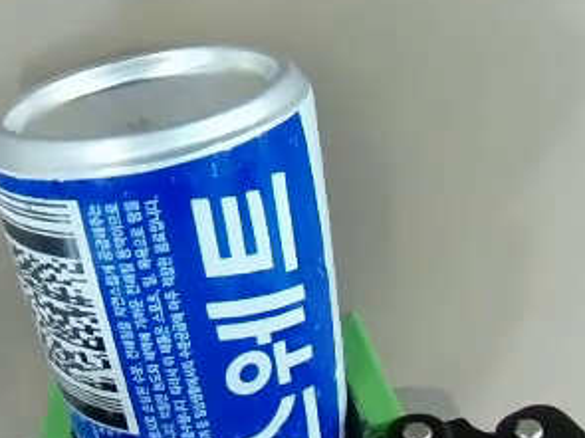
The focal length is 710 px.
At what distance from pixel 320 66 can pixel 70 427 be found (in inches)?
3.30

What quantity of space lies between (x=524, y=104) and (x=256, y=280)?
9.0 cm

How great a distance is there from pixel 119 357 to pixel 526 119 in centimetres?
10.7

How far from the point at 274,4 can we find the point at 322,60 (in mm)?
16

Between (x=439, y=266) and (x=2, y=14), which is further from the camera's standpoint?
(x=439, y=266)

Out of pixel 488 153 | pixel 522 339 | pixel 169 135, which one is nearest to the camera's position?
pixel 169 135

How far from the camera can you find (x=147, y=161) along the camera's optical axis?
8.6cm

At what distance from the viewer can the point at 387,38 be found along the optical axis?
0.142 meters

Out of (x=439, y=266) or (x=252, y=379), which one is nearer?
(x=252, y=379)

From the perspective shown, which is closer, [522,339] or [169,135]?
[169,135]

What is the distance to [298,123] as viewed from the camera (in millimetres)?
95

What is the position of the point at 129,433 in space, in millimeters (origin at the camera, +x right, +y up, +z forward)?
(-24, -33, 104)

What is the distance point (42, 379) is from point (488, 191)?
11.5cm

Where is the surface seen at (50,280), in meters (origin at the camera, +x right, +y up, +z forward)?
(-0.034, -0.009, 0.097)

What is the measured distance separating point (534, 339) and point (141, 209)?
13.5 centimetres

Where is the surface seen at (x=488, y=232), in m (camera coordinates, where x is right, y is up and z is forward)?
(0.048, -0.004, 0.169)

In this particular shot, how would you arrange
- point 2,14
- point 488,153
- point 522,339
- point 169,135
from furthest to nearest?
1. point 522,339
2. point 488,153
3. point 2,14
4. point 169,135

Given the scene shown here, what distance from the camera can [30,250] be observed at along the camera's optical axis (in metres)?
0.096

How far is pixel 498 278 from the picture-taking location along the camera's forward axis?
0.176 m

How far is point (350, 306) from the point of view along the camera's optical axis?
0.171 metres

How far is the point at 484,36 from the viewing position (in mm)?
147

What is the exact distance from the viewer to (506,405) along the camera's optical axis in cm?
19.5

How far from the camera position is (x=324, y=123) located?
148mm
